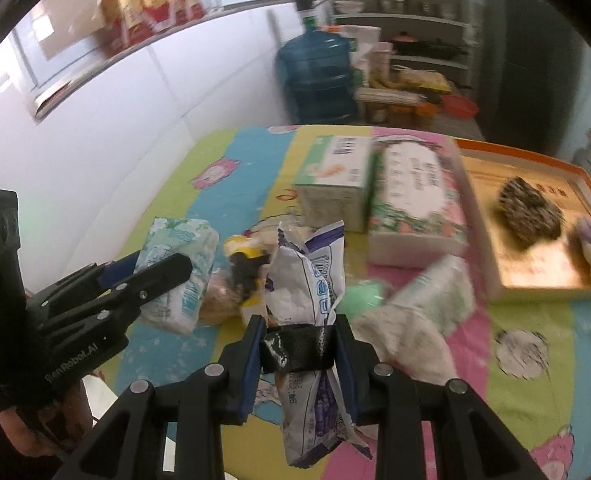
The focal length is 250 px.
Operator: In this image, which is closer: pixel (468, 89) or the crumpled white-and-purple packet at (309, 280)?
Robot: The crumpled white-and-purple packet at (309, 280)
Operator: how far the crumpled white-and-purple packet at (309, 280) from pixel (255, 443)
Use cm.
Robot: 17.0 cm
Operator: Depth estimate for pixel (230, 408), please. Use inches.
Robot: 2.5 in
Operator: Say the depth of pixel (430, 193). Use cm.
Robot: 20.1 cm
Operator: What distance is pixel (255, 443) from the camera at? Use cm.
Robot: 16.2 cm
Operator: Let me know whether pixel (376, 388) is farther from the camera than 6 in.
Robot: No
